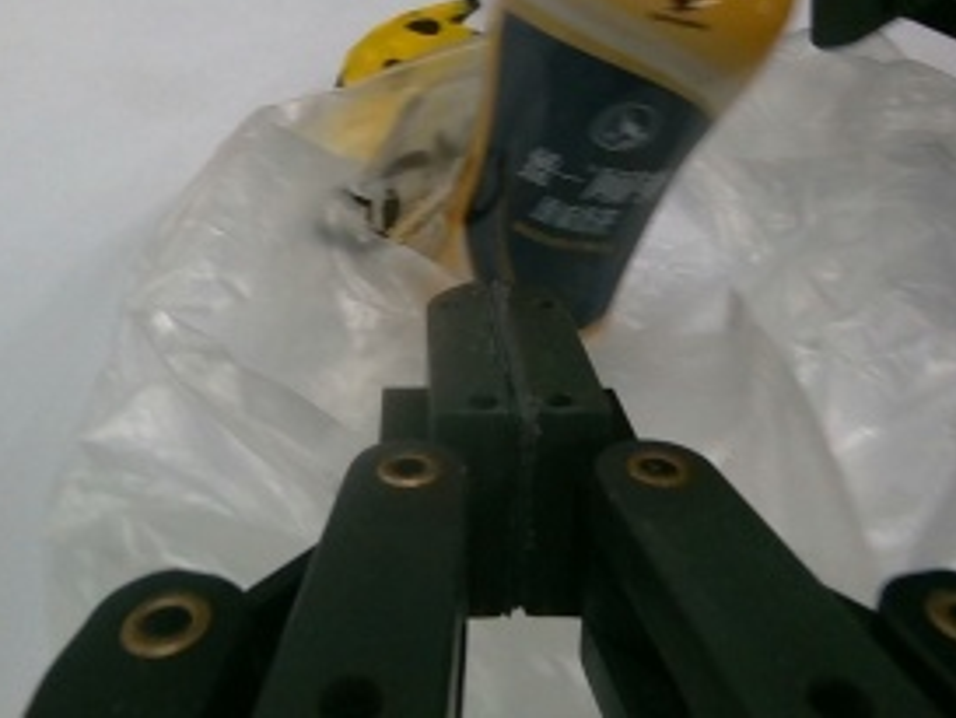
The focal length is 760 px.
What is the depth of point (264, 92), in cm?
30.3
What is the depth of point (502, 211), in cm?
18.2
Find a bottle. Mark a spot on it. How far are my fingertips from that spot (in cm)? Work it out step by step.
Where the fingertips would meet: at (481, 348), depth ≈ 11.4 cm
Bottle: at (628, 71), depth ≈ 14.5 cm
Forward = object depth - fingertip depth = 14.5 - 11.4 = 3.1 cm
Right of the fingertips ≈ 3.1 cm
Down from the fingertips ≈ -5.1 cm
Total distance = sqrt(forward^2 + right^2 + down^2) = sqrt(3.1^2 + 3.1^2 + (-5.1)^2) = 6.7 cm
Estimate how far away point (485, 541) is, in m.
0.080
